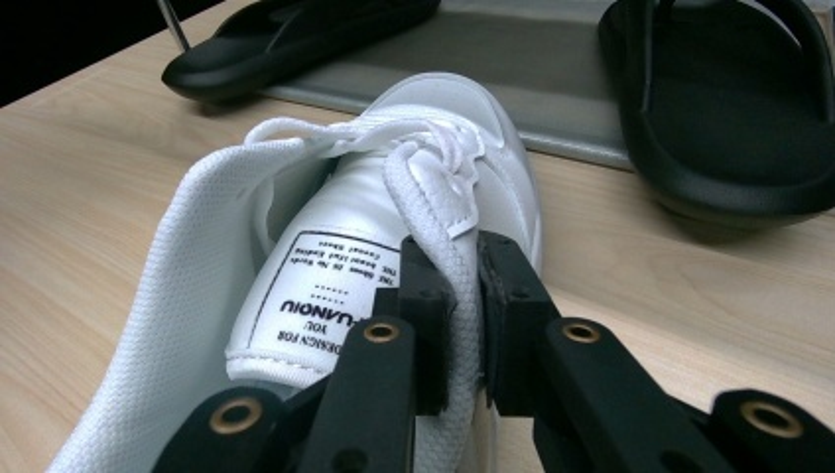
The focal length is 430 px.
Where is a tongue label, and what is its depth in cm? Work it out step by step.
Location: (335, 269)
Opposite edges: (294, 359), (358, 239)
Size in the image = sqrt((358 - 294)**2 + (359 - 239)**2) = 136 px
Actual size ~ 3.1 cm
Depth = focal length * actual size / size in the image = 430 * 3.1 / 136 = 9.8 cm
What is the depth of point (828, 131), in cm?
19.3
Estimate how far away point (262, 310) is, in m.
0.094
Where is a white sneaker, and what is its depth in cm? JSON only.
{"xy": [430, 180], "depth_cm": 10.1}
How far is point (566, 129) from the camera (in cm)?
27.2
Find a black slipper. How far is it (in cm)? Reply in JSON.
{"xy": [723, 79], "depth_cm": 24.8}
